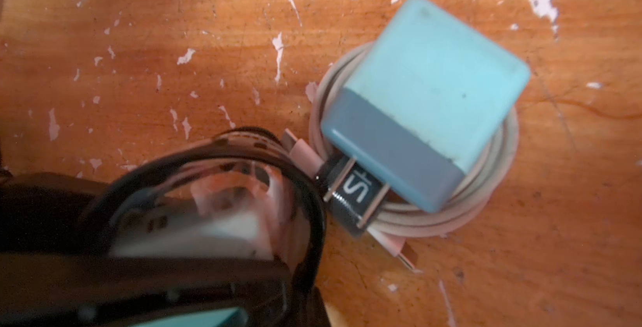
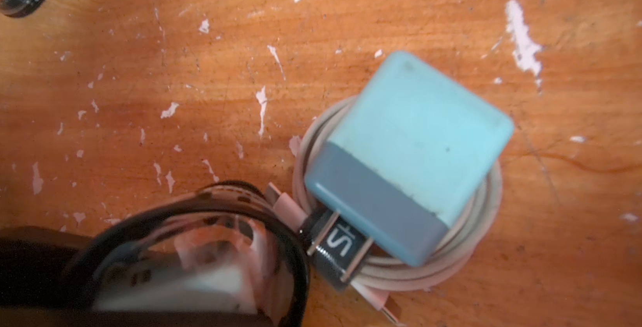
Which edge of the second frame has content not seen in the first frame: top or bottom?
Top
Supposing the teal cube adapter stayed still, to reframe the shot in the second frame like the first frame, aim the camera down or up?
Down
